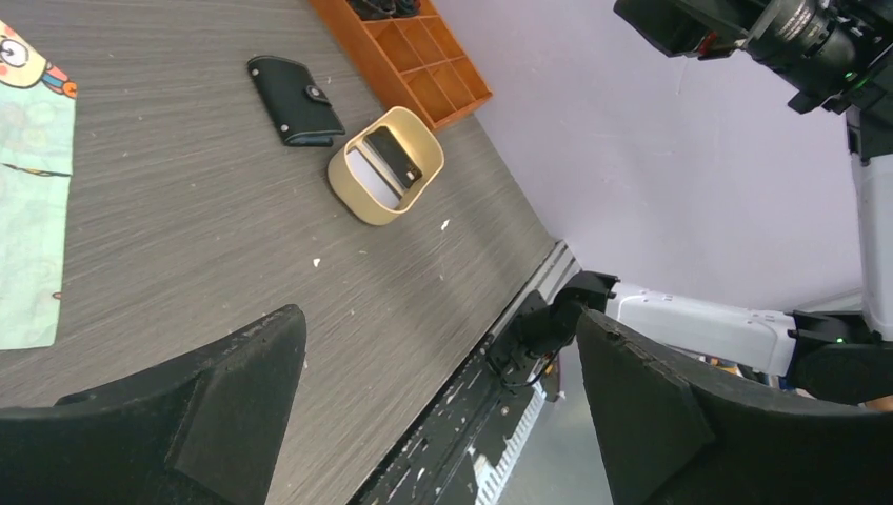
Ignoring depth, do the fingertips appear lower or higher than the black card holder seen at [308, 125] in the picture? Lower.
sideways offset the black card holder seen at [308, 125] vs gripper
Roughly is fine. Left: 15 centimetres.
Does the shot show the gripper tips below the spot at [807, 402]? No.
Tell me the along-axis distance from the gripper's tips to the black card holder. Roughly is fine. Around 35 centimetres.
